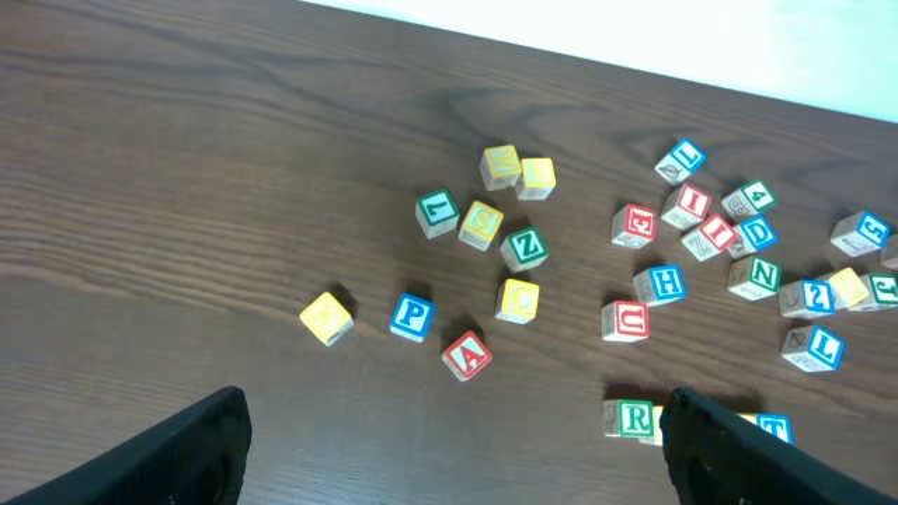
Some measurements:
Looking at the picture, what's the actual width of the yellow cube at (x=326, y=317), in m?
0.036
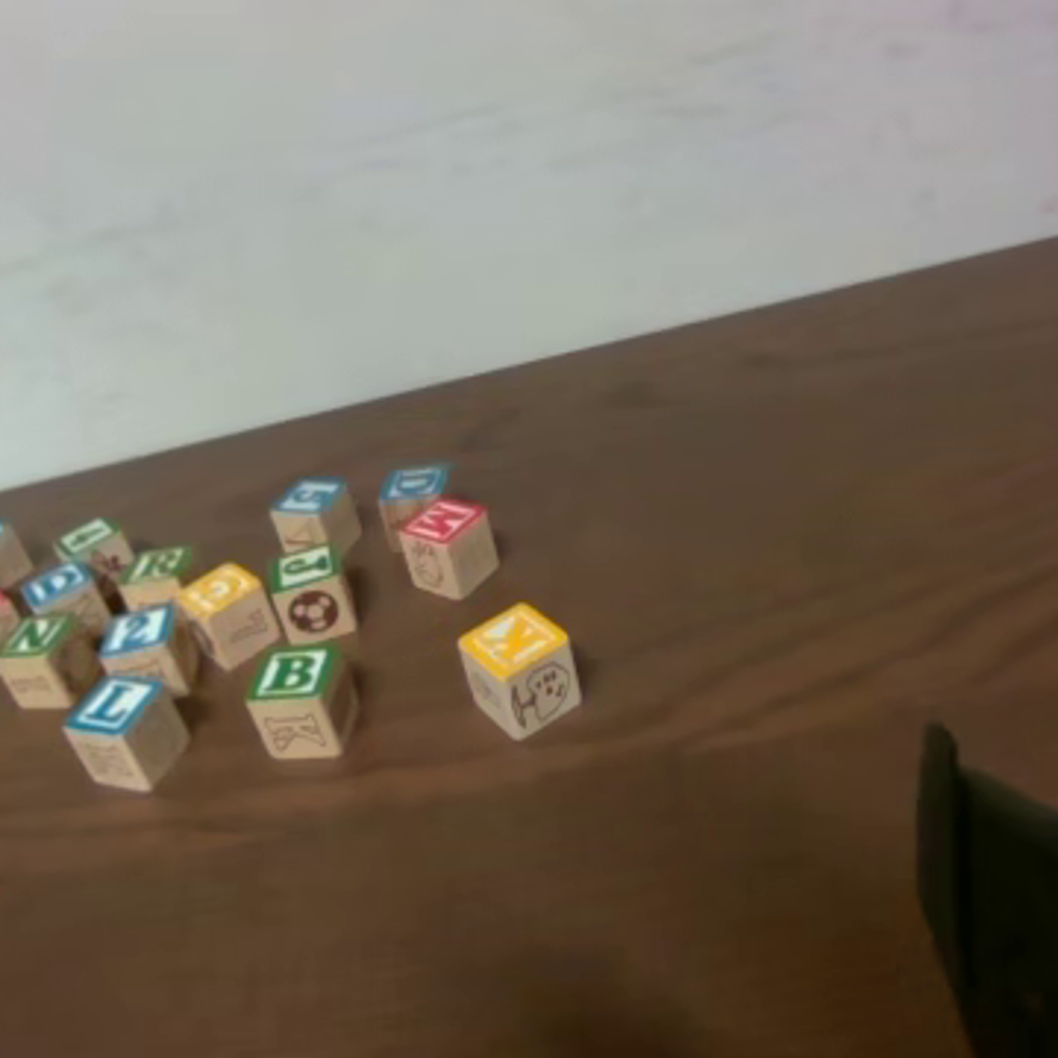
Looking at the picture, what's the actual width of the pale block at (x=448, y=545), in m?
0.039
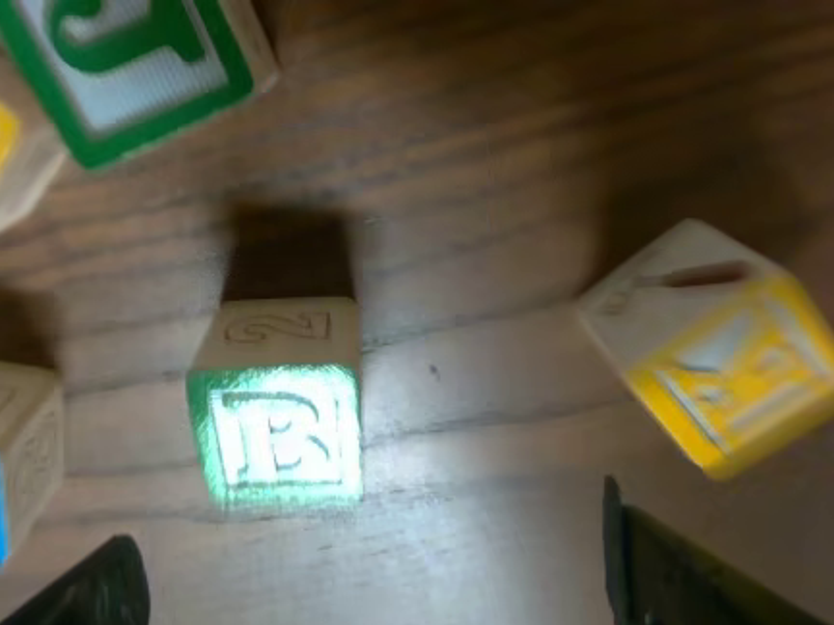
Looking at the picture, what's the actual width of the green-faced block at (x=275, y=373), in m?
0.030
